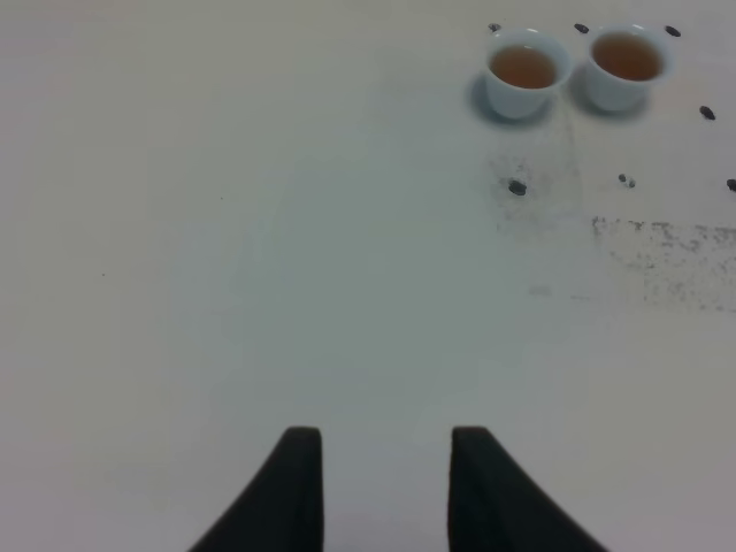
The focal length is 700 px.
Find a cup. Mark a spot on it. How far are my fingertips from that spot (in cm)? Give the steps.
Where the fingertips would meet: at (393, 450), depth ~ 12.4 cm
Cup: at (514, 102), depth ~ 44.5 cm
Ahead = object depth - fingertip depth = 44.5 - 12.4 = 32.1 cm
Right of the fingertips ~ 8.6 cm
Down from the fingertips ~ -14.3 cm
Total distance = sqrt(ahead**2 + right**2 + down**2) = sqrt(32.1**2 + 8.6**2 + (-14.3)**2) = 36.2 cm
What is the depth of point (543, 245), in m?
0.424
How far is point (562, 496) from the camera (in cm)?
34.7
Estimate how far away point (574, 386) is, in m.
0.378
